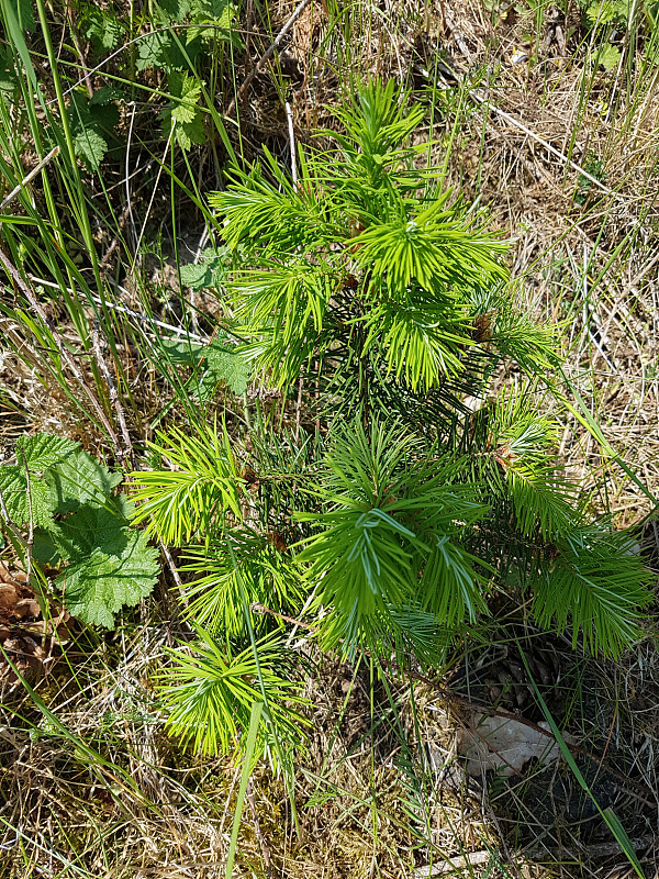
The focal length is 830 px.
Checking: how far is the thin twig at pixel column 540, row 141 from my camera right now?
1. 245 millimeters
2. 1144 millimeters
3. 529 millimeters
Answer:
3.
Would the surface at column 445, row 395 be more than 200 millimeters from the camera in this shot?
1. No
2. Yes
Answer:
2.
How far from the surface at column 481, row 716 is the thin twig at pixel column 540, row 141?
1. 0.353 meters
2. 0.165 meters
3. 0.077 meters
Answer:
1.
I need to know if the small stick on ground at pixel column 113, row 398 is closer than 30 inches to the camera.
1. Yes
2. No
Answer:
1.
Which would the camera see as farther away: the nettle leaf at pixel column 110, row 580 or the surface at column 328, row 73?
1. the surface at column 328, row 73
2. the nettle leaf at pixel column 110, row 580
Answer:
1.
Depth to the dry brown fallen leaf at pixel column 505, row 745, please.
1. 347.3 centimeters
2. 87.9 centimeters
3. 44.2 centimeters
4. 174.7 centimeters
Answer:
3.
